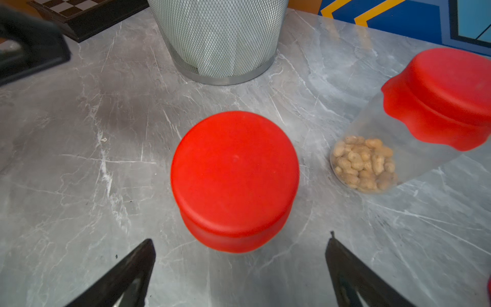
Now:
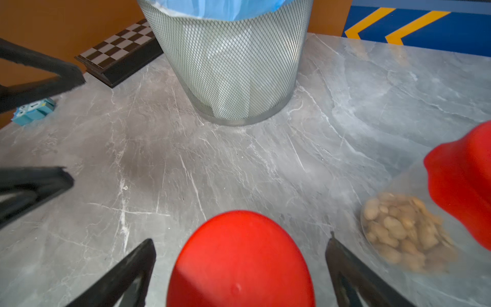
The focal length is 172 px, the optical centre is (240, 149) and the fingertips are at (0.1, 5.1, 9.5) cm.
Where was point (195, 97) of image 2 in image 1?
[178, 55]
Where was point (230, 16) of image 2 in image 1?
out of view
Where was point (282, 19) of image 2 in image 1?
out of view
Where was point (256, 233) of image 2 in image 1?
[249, 123]
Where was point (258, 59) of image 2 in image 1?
[247, 10]
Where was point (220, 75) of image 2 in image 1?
[209, 24]
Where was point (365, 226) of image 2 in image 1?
[333, 163]
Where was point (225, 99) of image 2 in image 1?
[212, 53]
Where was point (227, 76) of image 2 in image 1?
[216, 26]
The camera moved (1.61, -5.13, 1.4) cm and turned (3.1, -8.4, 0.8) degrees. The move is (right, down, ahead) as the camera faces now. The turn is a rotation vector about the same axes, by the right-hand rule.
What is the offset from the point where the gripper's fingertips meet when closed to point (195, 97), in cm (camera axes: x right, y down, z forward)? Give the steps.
In image 1: (178, 55)
Lens distortion: small, but non-square pixels can throw off triangulation
Depth by eye ≈ 28.7 cm
Right of the camera ≈ -7.5 cm
Down from the camera ≈ -8.1 cm
From the fingertips = (right, down, depth) - fingertips = (-7.5, -8.1, 28.7) - (0.1, 5.1, 9.5) = (-7.6, -13.2, 19.2) cm
If I closed now, would that point be between the fingertips? no
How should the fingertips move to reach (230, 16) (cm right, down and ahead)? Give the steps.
In image 1: out of view, so can't triangulate
Depth by eye ≈ 15.5 cm
Right of the camera ≈ -0.9 cm
Down from the camera ≈ -11.2 cm
From the fingertips = (right, down, depth) - fingertips = (-0.9, -11.2, 15.5) - (0.1, 5.1, 9.5) = (-1.0, -16.3, 6.0) cm
If I closed now, would that point be between the fingertips? no
